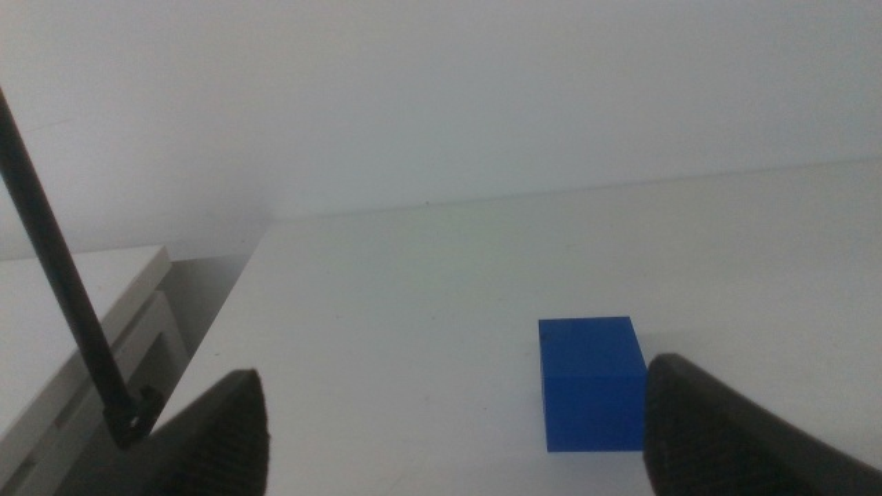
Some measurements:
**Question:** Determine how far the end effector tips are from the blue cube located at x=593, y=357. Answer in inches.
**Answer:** 8.3 inches away.

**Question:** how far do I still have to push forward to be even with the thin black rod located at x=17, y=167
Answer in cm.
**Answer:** Approx. 27.3 centimetres.

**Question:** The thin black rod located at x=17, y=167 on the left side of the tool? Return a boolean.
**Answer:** True

